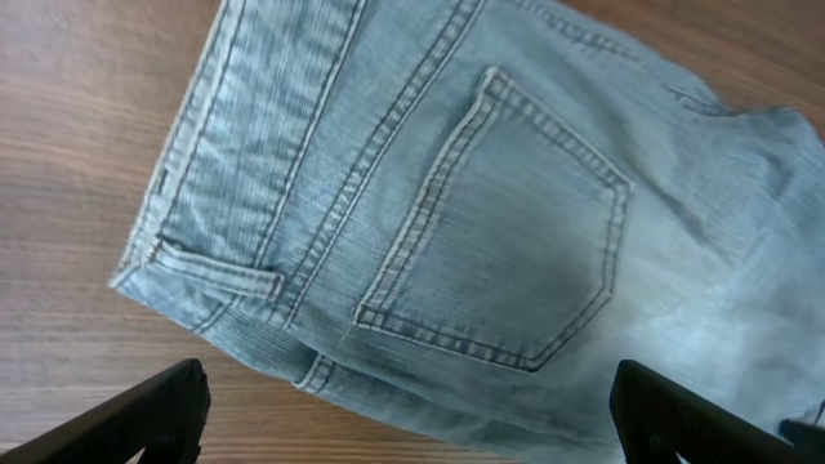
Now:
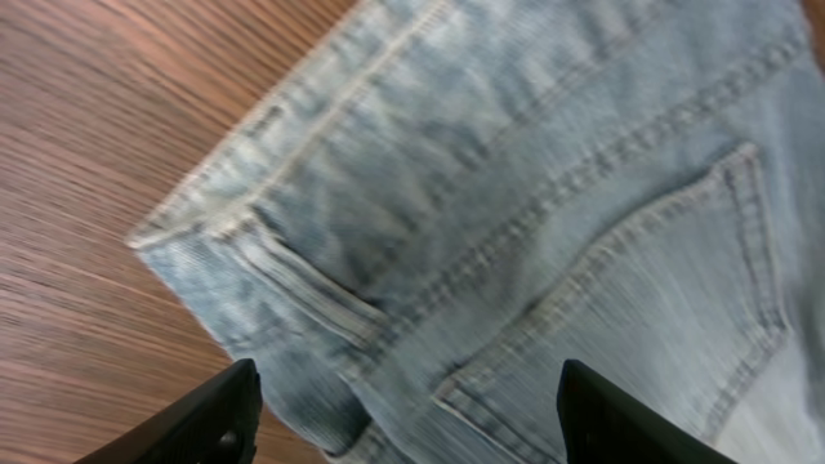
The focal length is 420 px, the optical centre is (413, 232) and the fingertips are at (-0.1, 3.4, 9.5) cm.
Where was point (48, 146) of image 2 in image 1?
[41, 245]
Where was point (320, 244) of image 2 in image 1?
[211, 242]
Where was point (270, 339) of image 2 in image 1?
[219, 316]
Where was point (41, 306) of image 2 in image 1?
[78, 345]
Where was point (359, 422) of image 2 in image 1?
[310, 355]
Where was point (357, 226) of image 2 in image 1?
[230, 224]
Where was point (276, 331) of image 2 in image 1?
[221, 310]
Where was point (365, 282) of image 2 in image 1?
[256, 258]
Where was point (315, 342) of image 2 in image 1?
[243, 307]
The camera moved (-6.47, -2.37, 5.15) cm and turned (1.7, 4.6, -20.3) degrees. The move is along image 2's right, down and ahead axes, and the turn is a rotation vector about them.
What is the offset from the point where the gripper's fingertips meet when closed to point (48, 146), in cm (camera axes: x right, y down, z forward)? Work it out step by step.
Same point in image 1: (41, 245)
Lens distortion: small
With the camera's turn undone = (41, 245) rotated by (-1.7, -4.6, 20.3) degrees = (-3, 113)
Parallax in x = -3 - 48 = -51 px
Pixels from centre = -3 - 413 = -416 px
Depth = (focal length · move right - pixels from centre · move ahead) / parallax = (420 · (-6.47) - (-416) · 5.15) / (-51) = (-2717.4 - (-2142.4)) / (-51) = -575 / (-51) = 11.3 cm
Right of the camera ≈ -10.0 cm
Down from the camera ≈ -2.4 cm
Offset = (right, down, depth) - fingertips = (-10.0, -2.4, 11.3) - (-0.1, 3.4, 9.5) = (-9.9, -5.8, 1.8) cm
Would closing now pinch that exact spot? no
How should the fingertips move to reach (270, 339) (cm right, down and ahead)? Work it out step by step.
Same point in image 1: (219, 316)
Lens distortion: small
With the camera's turn undone = (219, 316) rotated by (-1.7, -4.6, 20.3) degrees = (156, 250)
Parallax in x = 156 - 270 = -114 px
Pixels from centre = 156 - 413 = -257 px
Depth = (focal length · move right - pixels from centre · move ahead) / parallax = (420 · (-6.47) - (-257) · 5.15) / (-114) = (-2717.4 - (-1323.55)) / (-114) = -1393.85 / (-114) = 12.2 cm
Right of the camera = (x - centre x) · depth / focal length = (270 - 413) · 12.2 / 420 = -4.2 cm
Down from the camera = (y - centre y) · depth / focal length = (339 - 232) · 12.2 / 420 = 3.1 cm
Offset = (right, down, depth) - fingertips = (-4.2, 3.1, 12.2) - (-0.1, 3.4, 9.5) = (-4.1, -0.3, 2.7) cm
Would closing now pinch that exact spot? no
